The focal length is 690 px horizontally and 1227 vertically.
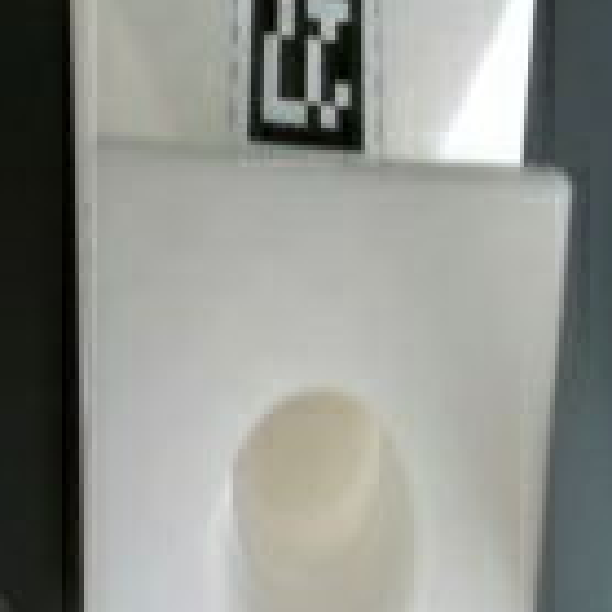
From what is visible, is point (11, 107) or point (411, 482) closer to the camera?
point (411, 482)

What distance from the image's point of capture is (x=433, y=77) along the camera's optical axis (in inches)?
5.09

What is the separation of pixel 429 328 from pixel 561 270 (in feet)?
0.05

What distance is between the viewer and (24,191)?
14.3 centimetres

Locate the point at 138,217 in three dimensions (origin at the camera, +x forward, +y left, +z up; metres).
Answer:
(0.080, 0.019, 0.006)

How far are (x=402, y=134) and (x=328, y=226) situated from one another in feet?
0.16

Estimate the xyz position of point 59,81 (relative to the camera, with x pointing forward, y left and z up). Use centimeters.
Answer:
(14.0, 5.0, 2.6)

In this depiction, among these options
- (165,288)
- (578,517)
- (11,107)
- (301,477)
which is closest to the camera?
(165,288)

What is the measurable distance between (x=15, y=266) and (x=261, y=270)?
0.09m

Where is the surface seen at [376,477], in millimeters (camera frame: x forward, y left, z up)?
(108, -11, -15)

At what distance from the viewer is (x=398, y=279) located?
0.271 feet

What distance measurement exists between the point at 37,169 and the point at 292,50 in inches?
2.27

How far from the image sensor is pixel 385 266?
82 millimetres

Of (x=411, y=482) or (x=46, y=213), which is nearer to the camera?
(x=411, y=482)

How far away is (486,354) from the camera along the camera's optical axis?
85 mm

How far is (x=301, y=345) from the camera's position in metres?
0.08

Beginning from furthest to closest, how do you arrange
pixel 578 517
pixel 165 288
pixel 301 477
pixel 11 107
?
1. pixel 578 517
2. pixel 11 107
3. pixel 301 477
4. pixel 165 288

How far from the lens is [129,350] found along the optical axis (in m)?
0.08

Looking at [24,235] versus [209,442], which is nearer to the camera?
[209,442]

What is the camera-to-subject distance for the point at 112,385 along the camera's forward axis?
8.2 cm

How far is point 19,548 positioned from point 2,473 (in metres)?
0.01

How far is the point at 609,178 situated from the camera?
0.15 m

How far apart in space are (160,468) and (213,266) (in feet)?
0.05
